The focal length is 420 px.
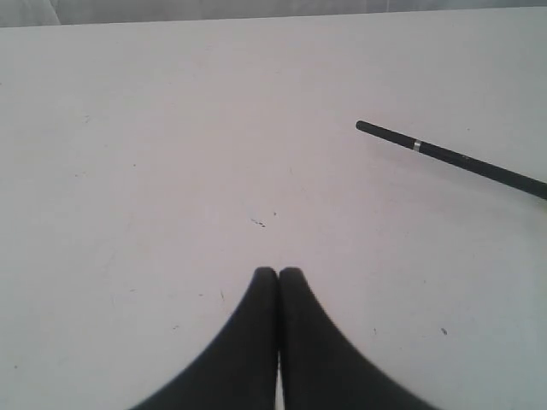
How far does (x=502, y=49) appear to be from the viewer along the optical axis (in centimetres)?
51.7

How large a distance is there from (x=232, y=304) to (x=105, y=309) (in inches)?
3.31

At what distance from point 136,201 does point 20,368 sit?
0.147 meters

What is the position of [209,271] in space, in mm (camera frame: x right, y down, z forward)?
(-44, 60, 296)

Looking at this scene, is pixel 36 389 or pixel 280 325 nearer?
pixel 280 325

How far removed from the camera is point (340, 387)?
65 millimetres

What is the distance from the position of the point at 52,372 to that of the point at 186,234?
0.121 meters

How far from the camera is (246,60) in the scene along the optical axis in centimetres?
56.0

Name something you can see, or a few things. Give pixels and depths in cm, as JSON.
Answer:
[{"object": "brush", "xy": [452, 158], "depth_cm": 33.7}]

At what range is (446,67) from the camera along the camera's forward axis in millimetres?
495

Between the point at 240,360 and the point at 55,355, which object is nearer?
the point at 240,360

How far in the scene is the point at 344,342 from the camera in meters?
0.078

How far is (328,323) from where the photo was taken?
85 mm

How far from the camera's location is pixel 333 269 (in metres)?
0.289

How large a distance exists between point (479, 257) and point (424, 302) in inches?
2.25

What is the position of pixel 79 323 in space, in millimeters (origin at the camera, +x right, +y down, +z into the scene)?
(-124, 88, 273)

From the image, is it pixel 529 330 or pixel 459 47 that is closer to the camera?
pixel 529 330

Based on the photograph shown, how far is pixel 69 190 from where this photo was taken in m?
0.375
